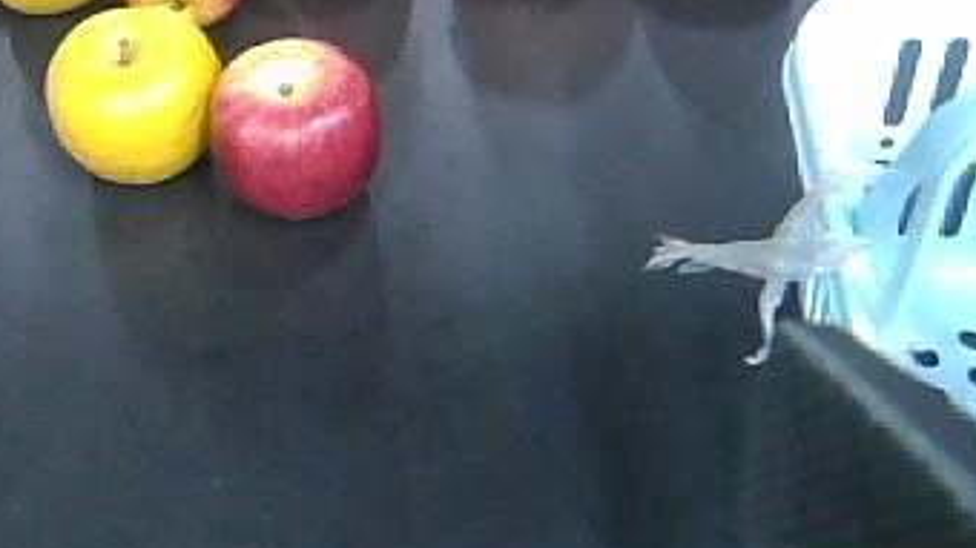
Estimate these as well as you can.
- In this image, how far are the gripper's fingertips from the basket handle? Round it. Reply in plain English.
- Straight-line range from the fingertips to the basket handle: 31 centimetres.
